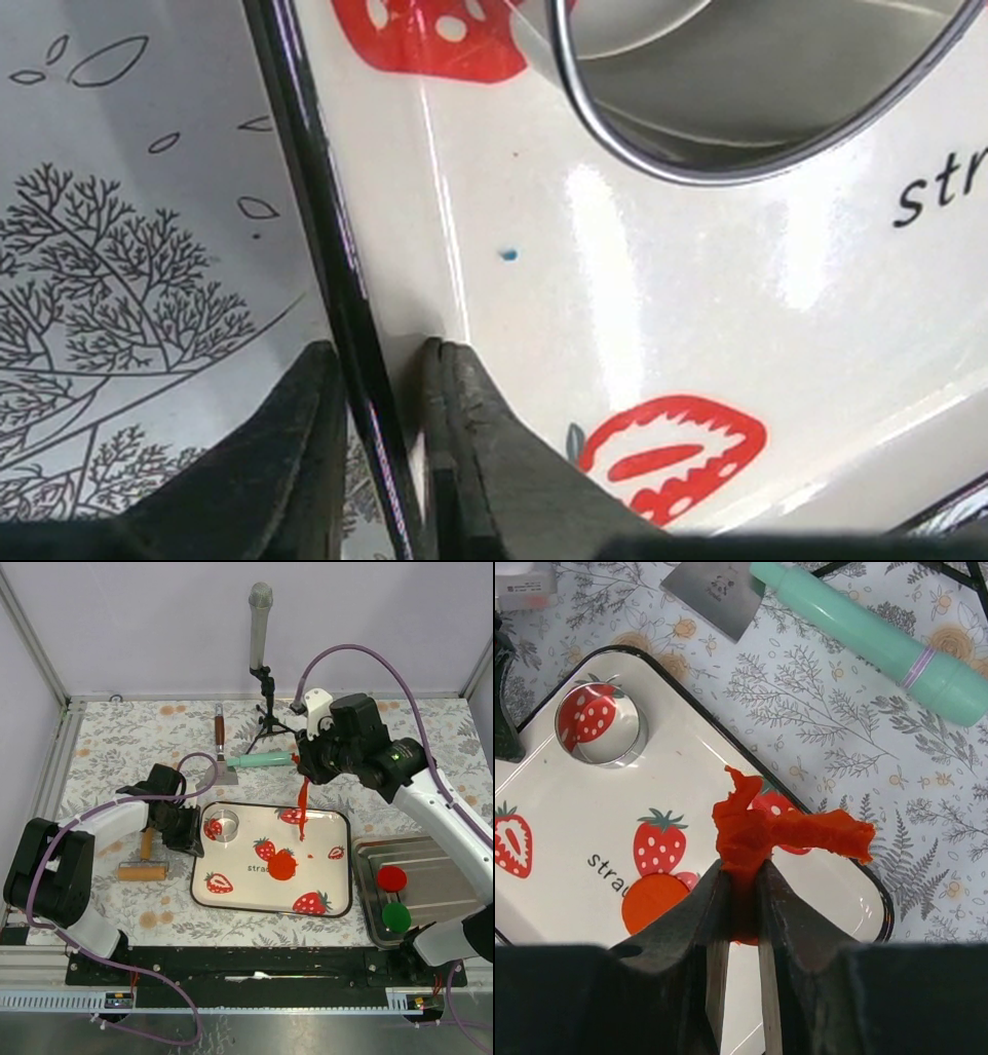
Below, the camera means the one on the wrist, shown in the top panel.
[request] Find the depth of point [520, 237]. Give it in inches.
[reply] 6.2 in from the camera.
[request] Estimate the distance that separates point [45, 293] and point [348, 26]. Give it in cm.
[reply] It comes to 5.9 cm.
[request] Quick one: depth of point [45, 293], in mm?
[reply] Around 131 mm.
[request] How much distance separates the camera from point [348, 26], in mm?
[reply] Roughly 120 mm from the viewpoint.
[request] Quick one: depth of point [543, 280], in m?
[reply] About 0.165 m.
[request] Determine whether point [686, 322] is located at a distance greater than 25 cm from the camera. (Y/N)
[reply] N
